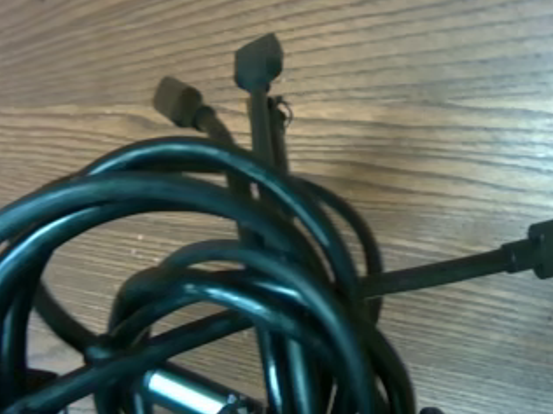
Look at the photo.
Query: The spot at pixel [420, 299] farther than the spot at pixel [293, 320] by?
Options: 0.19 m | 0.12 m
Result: 0.19 m
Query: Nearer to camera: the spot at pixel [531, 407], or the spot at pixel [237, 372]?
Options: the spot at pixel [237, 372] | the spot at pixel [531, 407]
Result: the spot at pixel [531, 407]
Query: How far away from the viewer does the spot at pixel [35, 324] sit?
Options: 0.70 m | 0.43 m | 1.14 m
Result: 0.43 m
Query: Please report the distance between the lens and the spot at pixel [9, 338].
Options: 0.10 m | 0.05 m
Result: 0.10 m
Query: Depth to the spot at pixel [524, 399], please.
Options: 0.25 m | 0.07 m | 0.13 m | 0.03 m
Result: 0.25 m
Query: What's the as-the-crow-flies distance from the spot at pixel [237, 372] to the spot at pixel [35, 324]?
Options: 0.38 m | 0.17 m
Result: 0.17 m
